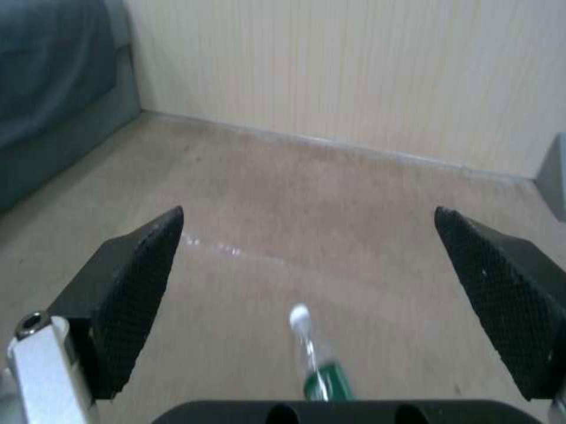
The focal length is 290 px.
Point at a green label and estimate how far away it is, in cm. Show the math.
Pixel: (327, 384)
Edges: (305, 383), (347, 381)
Size in pixels = √((347 - 305)² + (383 - 381)²) = 42 px
Real size ≈ 5.7 cm
Depth = focal length · real size / size in pixels = 290 · 5.7 / 42 = 39.4 cm
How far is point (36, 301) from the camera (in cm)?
49.6
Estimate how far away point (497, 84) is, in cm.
71.4
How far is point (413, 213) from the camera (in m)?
0.69
